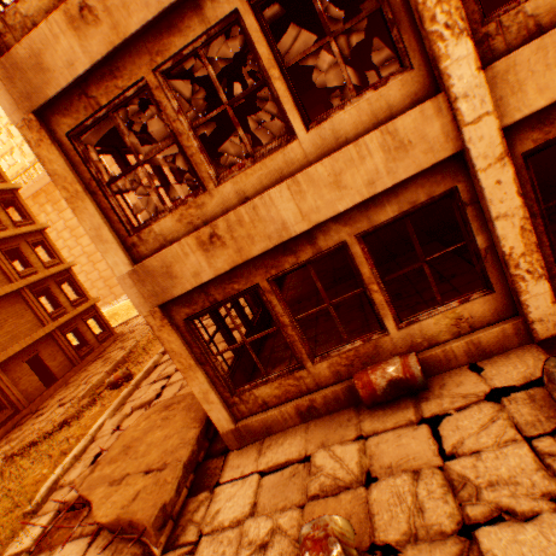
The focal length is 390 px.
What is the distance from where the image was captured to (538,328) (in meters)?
5.24

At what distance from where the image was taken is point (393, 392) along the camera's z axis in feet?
17.4

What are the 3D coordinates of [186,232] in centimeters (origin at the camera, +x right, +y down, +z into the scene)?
(-132, -62, 560)

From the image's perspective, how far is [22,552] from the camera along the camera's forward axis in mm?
6572

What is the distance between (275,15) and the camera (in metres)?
7.46

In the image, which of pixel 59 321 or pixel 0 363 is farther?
pixel 59 321

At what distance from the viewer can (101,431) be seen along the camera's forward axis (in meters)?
10.1

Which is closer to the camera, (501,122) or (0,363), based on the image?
(501,122)

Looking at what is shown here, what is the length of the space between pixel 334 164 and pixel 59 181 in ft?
12.4

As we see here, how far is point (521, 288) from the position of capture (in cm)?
513

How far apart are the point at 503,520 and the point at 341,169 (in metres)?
4.10

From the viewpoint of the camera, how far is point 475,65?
4.55 m

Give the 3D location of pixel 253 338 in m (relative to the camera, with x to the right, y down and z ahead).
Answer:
(-0.39, 0.98, 6.04)

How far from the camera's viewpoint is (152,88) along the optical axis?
515 cm

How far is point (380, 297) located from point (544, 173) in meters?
8.35

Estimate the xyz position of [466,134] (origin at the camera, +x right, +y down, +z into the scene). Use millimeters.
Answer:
(2169, -1624, 4737)

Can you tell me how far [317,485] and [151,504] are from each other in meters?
2.52

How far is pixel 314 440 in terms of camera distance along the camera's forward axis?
18.1 feet

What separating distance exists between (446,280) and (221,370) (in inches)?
183

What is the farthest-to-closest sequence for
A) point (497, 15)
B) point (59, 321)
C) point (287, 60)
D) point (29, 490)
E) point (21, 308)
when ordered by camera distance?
point (59, 321)
point (21, 308)
point (287, 60)
point (29, 490)
point (497, 15)

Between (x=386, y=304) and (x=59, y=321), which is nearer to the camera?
(x=386, y=304)

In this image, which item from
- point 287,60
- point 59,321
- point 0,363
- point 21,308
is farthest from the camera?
point 59,321

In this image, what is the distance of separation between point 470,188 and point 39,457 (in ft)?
38.9
